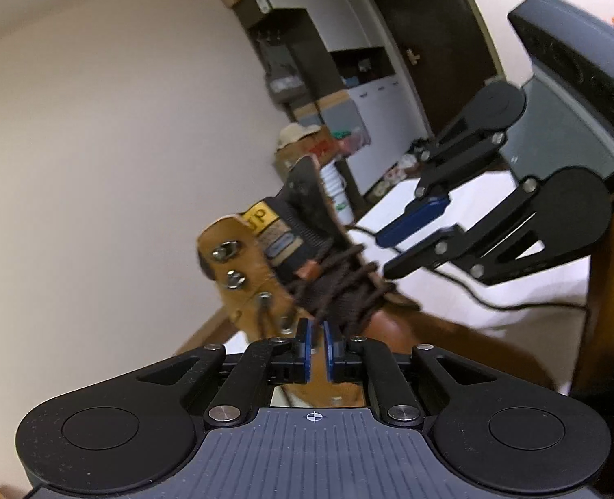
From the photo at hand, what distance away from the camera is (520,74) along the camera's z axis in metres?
1.247

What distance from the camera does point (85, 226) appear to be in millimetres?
1311

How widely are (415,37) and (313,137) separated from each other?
2.085 meters

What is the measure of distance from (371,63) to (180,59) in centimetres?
227.9

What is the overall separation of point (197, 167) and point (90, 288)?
3.194 feet

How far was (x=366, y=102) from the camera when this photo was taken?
2443 mm

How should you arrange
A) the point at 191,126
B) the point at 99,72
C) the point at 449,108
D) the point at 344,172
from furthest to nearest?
the point at 449,108
the point at 344,172
the point at 191,126
the point at 99,72

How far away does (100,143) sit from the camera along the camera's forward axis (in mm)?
1324

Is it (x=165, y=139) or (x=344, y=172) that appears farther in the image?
(x=344, y=172)

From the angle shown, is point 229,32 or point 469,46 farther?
point 469,46

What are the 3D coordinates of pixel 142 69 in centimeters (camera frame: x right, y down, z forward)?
(-101.9, -111.1, 143.0)

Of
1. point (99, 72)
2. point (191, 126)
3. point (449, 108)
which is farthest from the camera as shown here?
point (449, 108)

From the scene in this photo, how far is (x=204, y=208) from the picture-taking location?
1.820m

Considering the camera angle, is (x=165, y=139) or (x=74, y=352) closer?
(x=74, y=352)

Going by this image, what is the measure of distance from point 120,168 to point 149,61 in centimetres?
72.2

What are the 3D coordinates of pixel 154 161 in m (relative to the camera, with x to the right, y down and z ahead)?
(-0.896, -0.517, 1.568)

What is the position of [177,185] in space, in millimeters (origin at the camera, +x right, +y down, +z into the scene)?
(-781, -385, 1688)

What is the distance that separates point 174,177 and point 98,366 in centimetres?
121.2

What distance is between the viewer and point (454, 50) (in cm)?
250.7

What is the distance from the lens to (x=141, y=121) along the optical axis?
148.1 cm

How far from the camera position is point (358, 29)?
246.8cm

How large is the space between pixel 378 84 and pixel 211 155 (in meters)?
1.825

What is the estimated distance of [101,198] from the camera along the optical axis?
4.472 ft
